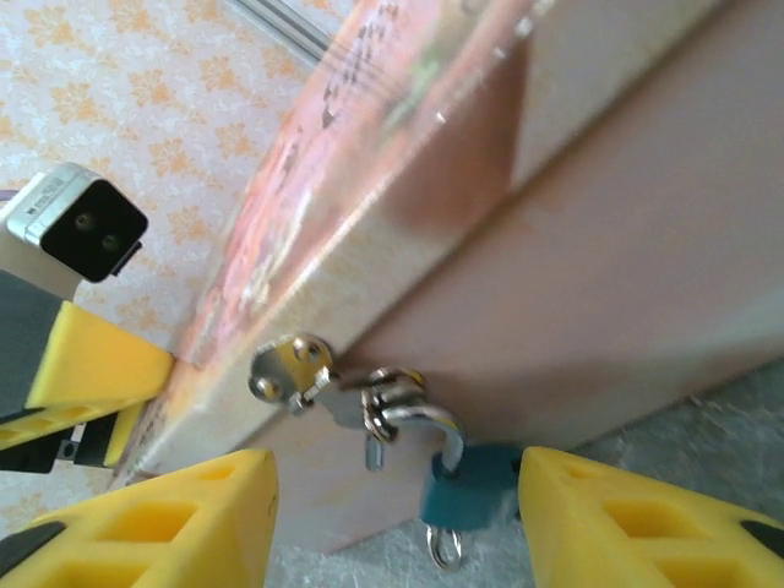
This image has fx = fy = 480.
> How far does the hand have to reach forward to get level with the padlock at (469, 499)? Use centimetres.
Approximately 1.0cm.
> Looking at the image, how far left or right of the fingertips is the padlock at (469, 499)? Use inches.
Right: 0.7in.
